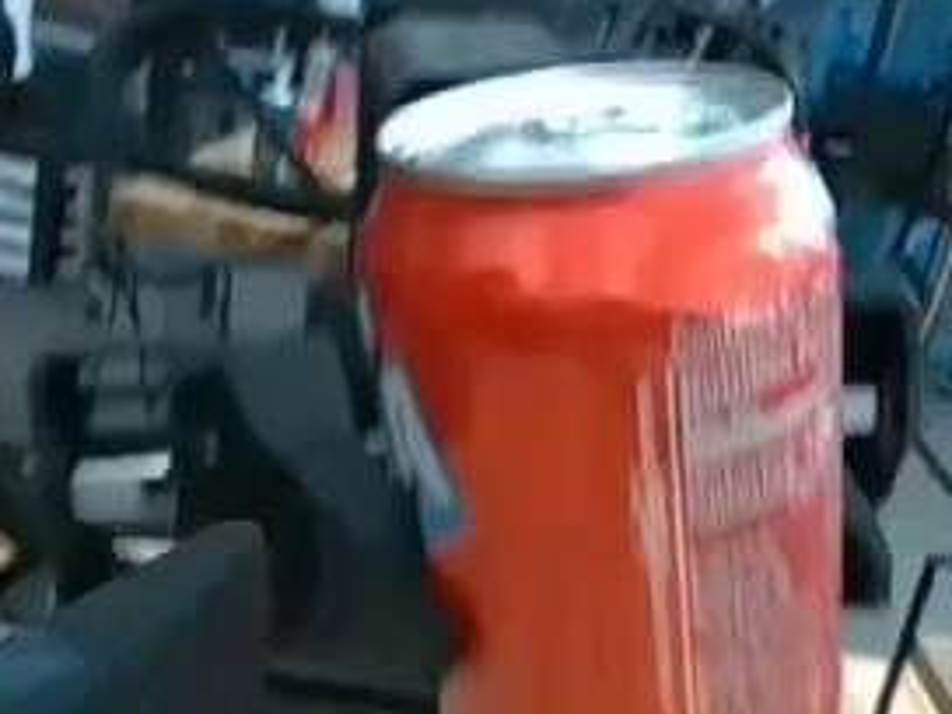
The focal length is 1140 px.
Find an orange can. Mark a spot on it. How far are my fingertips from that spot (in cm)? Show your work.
Where the fingertips would meet: pixel (693, 579), depth ≈ 10.9 cm
Orange can: pixel (600, 246), depth ≈ 13.8 cm
Ahead = object depth − fingertip depth = 13.8 − 10.9 = 2.9 cm
Right of the fingertips ≈ -0.8 cm
Down from the fingertips ≈ -3.5 cm
Straight-line distance = √(ahead² + right² + down²) = √(2.9² + (-0.8)² + (-3.5)²) = 4.6 cm
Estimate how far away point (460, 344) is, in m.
0.143
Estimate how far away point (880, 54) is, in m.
4.272
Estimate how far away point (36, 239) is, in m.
1.564
